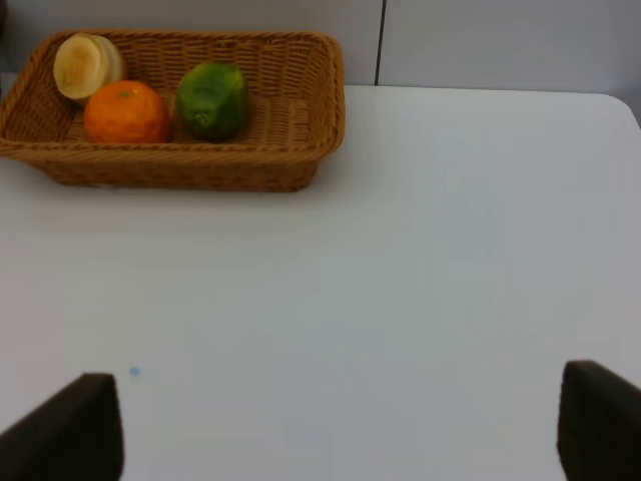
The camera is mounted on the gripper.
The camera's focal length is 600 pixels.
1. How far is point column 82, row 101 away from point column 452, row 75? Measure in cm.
approximately 38.5 centimeters
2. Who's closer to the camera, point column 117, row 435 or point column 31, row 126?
point column 117, row 435
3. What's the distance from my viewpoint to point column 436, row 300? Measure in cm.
approximately 47.6 centimeters
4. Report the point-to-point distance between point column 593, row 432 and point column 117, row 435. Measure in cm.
approximately 8.7 centimeters
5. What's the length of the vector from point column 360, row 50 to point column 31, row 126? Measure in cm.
approximately 33.5 centimeters
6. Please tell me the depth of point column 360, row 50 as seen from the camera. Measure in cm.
approximately 65.0 centimeters
